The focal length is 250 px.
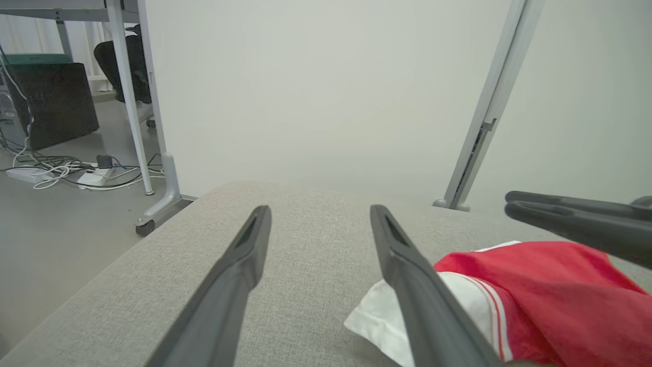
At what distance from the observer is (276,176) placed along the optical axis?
839 millimetres

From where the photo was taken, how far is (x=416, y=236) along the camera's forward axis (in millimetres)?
350

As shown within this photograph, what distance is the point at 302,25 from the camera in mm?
635

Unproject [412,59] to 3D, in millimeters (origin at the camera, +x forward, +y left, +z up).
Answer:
(628, -222, 346)

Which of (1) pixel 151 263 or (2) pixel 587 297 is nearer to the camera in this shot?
(2) pixel 587 297

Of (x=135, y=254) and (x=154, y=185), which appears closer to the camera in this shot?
(x=135, y=254)

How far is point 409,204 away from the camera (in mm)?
462

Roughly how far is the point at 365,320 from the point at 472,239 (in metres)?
0.261

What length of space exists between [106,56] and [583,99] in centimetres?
198.5

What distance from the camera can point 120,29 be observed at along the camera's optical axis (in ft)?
2.674

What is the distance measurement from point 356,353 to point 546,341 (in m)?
0.152

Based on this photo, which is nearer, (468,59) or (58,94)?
(468,59)

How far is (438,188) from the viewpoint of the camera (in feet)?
2.503

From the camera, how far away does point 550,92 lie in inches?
23.65

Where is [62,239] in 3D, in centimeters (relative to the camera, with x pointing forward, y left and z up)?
(79.2, 88.0, -14.9)

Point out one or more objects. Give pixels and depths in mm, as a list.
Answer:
- garment (549, 285): 206 mm

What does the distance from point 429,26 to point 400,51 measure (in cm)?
8.3

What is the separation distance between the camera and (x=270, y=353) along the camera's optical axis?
19.4cm
